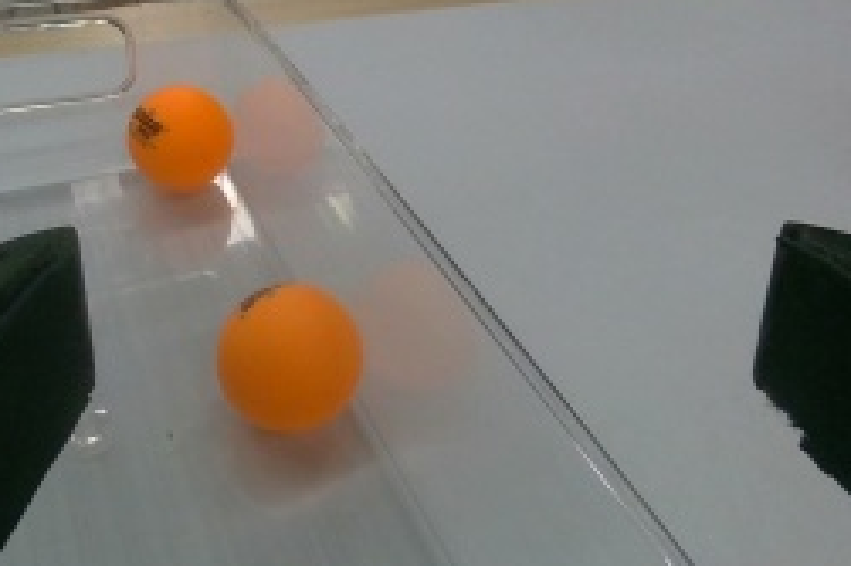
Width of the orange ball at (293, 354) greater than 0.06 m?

Nope.

